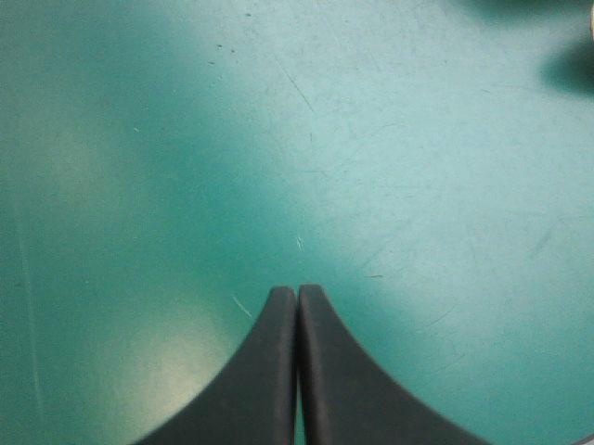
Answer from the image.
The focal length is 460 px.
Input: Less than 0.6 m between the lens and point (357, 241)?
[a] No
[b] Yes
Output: b
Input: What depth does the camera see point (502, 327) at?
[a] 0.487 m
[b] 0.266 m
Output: b
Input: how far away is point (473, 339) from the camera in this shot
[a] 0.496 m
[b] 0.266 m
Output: b
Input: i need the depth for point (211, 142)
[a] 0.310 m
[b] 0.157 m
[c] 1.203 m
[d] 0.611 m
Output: a
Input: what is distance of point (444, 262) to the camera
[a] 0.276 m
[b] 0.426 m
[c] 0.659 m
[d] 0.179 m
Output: a
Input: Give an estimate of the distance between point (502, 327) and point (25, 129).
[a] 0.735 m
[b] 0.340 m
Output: b
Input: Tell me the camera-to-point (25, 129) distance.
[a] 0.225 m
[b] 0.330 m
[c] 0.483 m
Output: b
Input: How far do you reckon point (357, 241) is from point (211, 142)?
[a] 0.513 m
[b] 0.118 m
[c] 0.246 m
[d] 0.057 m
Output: b
